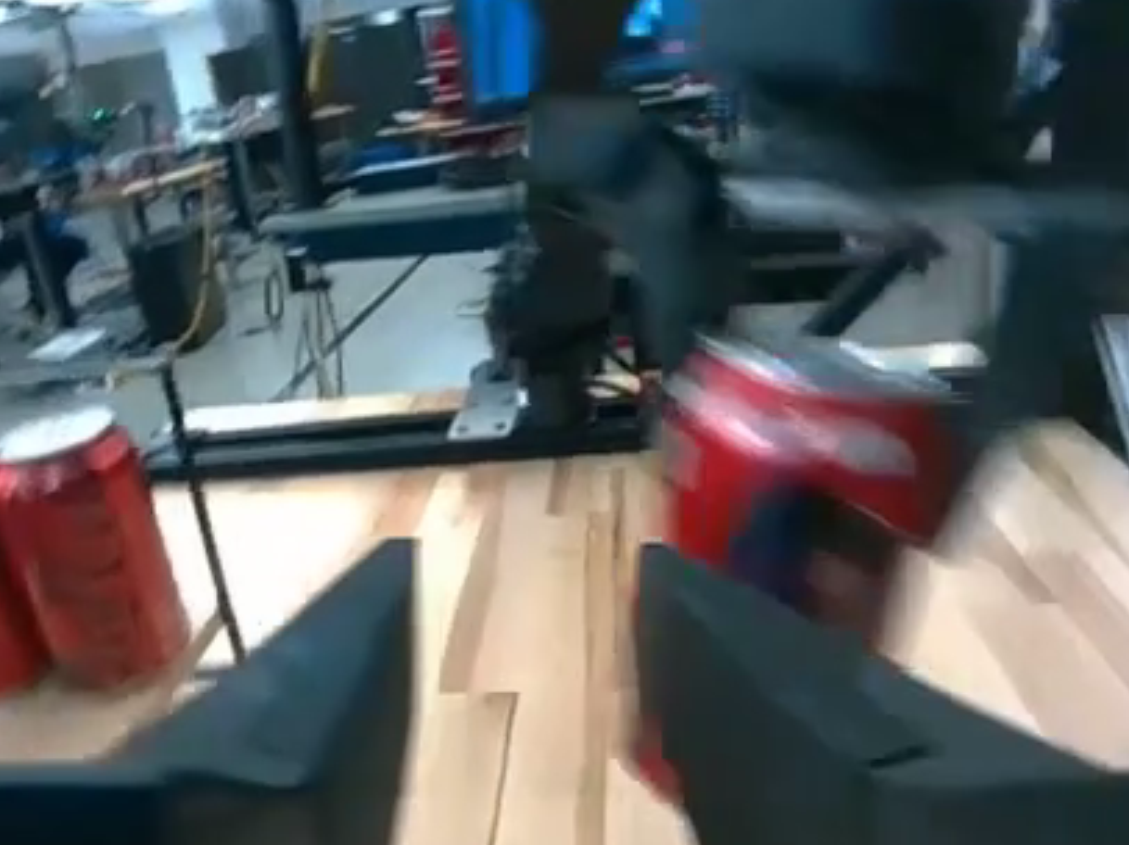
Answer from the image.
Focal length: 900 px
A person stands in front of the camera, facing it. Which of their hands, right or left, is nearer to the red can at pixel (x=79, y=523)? Right
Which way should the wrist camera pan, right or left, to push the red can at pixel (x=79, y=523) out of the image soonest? Right
